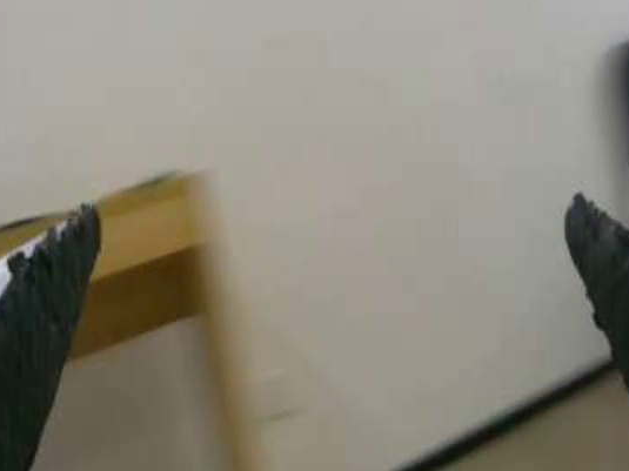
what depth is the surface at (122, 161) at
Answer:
~147 cm
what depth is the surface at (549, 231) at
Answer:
~205 cm
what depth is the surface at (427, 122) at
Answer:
~189 cm
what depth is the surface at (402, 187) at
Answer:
~184 cm
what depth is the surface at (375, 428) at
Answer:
~175 cm
